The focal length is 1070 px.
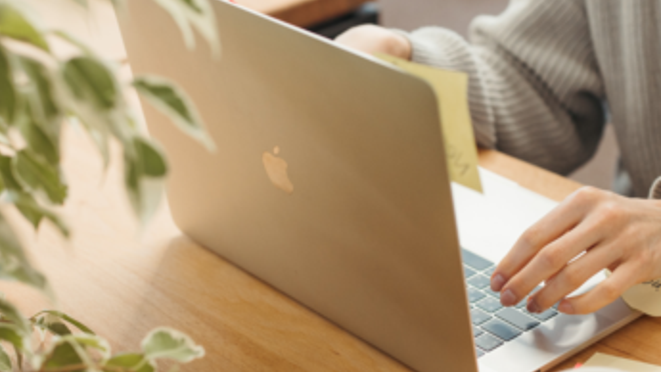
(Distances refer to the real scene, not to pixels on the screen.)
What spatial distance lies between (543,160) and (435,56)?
0.21m

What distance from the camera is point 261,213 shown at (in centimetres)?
86

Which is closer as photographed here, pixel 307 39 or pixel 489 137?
pixel 307 39

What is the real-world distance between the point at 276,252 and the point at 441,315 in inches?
7.9

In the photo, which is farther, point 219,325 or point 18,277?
point 219,325

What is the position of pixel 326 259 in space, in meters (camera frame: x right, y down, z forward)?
(0.00, 0.06, 0.81)

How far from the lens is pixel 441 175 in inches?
25.2

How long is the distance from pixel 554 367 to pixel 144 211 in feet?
1.40

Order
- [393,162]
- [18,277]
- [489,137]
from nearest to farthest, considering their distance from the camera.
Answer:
[18,277], [393,162], [489,137]

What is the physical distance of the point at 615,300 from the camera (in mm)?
835

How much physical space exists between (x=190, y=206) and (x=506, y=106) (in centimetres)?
45

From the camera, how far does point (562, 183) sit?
1.04 metres

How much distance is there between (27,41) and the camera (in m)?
0.47

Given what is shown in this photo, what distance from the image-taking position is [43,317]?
75 cm

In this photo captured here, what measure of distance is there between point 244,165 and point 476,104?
42 cm

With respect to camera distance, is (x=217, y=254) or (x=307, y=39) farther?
(x=217, y=254)

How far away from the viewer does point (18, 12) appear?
433mm

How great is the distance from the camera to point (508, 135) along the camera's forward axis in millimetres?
1238

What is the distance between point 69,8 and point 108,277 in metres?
0.51

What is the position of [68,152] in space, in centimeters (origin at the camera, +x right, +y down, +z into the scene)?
(-27, -3, 115)

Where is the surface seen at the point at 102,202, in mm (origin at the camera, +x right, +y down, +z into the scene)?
(-219, 17, 1056)

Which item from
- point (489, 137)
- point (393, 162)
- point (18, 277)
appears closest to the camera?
point (18, 277)

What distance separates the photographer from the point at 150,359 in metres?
0.59
